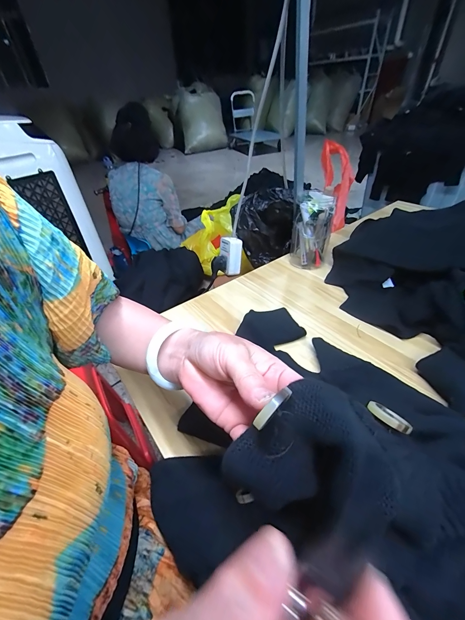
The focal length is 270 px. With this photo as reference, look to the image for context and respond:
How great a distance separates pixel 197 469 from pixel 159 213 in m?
1.41

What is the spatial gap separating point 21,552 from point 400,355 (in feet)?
1.57

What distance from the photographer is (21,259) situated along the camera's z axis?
18.5cm

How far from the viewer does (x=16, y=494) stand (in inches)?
5.87

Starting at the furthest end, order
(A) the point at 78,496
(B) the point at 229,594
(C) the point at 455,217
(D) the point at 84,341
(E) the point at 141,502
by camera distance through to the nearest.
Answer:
(C) the point at 455,217 > (E) the point at 141,502 > (D) the point at 84,341 > (A) the point at 78,496 > (B) the point at 229,594

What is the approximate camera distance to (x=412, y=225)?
1.742 feet

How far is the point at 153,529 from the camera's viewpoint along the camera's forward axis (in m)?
0.33

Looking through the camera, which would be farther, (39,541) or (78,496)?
(78,496)

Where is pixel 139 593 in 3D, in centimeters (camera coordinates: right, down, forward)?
(-9.5, 28.9, 26.8)

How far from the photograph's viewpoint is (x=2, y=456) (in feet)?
0.49

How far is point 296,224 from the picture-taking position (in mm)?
607

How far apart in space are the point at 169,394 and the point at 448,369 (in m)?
0.39

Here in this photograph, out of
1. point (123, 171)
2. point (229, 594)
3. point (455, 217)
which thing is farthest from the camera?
point (123, 171)

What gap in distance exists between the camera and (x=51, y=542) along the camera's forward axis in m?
0.15

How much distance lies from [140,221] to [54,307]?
1399 millimetres

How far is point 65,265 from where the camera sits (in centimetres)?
20.7

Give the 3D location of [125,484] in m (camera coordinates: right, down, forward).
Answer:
(-0.122, 0.199, 0.302)

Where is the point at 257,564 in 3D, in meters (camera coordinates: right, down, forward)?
(0.008, 0.083, 0.087)

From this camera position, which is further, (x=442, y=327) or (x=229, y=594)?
(x=442, y=327)

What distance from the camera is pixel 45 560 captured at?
0.15 m

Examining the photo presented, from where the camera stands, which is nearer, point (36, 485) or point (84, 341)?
point (36, 485)

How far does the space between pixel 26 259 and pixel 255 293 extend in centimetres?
44.1
